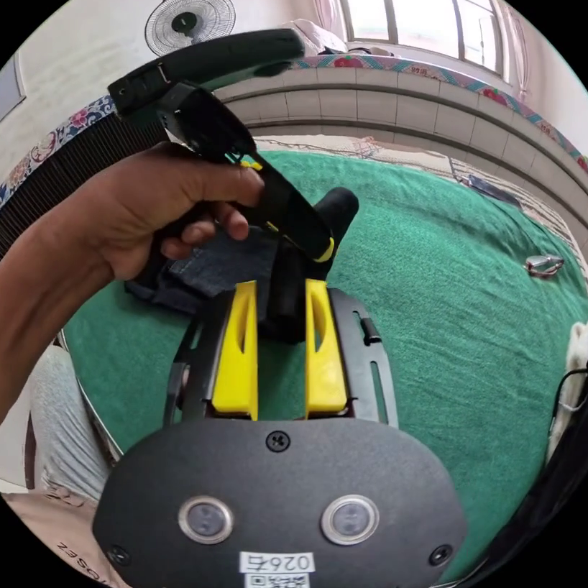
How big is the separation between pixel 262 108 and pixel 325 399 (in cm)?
162.0

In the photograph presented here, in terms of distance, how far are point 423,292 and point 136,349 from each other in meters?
0.43

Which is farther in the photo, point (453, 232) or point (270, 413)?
point (453, 232)

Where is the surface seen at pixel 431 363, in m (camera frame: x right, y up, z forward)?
(0.157, -0.079, 0.194)

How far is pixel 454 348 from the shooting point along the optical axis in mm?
198

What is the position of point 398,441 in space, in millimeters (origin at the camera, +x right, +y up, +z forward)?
(30, -42, 45)

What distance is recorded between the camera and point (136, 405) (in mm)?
209

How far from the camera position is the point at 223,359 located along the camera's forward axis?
74mm

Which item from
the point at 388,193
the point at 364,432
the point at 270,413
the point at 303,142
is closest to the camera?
the point at 364,432

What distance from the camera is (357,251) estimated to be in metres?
0.29

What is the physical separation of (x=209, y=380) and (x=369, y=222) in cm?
33.4

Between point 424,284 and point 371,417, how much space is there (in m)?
0.24

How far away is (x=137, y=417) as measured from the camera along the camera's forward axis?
0.660 ft

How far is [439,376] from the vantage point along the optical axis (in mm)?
186

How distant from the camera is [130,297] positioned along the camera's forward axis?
0.31 metres

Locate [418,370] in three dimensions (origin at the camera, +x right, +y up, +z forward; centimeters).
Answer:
(13.9, -8.5, 19.3)

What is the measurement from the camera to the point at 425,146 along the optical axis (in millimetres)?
834

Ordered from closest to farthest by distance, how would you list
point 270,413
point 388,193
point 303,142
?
point 270,413 → point 388,193 → point 303,142

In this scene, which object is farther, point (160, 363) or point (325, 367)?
point (160, 363)

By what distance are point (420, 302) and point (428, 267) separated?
6.4 cm

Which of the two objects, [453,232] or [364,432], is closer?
[364,432]

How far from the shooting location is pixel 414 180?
35.9 cm

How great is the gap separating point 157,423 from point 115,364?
0.13 metres
